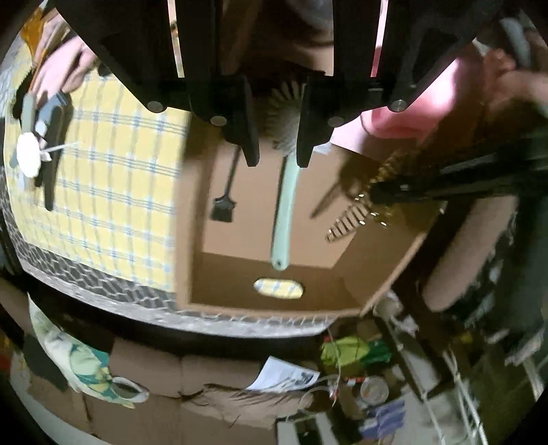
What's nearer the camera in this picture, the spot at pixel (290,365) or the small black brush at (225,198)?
The small black brush at (225,198).
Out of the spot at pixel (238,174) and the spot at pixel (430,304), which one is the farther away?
The spot at pixel (430,304).
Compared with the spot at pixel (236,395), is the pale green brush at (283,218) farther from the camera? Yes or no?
No.
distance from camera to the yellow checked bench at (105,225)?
8.2 inches.
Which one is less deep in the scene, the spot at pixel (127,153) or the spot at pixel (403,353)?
The spot at pixel (127,153).
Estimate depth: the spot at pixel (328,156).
8.6 inches.
